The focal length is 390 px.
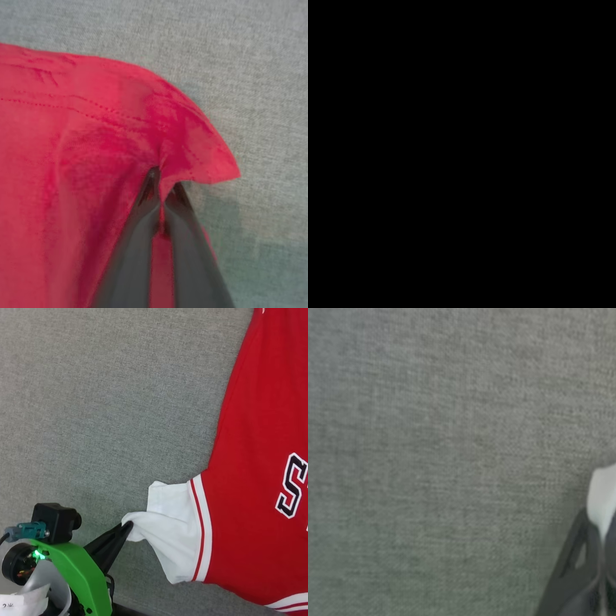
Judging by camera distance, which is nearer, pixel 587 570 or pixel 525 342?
pixel 587 570

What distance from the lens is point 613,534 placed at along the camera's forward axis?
82 millimetres

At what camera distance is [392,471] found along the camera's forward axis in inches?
4.29

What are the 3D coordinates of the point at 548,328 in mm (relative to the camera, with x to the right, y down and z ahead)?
(23, -37, 107)

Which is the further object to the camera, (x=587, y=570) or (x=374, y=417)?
(x=374, y=417)

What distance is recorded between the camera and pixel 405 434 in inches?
4.27

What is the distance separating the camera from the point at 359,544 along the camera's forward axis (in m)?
0.110

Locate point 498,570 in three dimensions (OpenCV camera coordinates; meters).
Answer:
(0.010, 0.030, 0.108)

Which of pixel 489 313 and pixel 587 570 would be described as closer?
pixel 587 570

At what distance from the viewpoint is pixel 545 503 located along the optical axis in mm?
107

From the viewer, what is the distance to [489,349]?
107mm

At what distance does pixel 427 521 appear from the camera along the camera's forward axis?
0.109 meters

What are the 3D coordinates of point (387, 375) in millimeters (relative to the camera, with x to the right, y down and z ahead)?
(-17, -21, 109)

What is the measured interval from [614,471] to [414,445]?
0.172 ft

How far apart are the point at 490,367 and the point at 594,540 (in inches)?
2.13

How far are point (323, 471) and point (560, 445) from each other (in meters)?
0.060

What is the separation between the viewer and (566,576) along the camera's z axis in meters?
0.075

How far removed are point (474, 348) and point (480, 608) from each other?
0.071 meters

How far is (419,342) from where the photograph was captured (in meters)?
0.108

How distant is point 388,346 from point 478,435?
31mm
